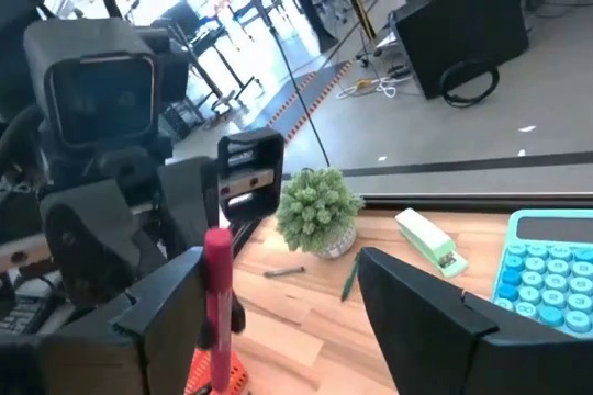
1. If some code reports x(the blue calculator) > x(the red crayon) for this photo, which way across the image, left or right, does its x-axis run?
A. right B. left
A
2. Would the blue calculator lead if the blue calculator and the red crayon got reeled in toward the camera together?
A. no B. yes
A
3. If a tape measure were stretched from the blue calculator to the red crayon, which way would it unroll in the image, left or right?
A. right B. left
B
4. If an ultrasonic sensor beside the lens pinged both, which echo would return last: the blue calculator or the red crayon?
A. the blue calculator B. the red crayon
A
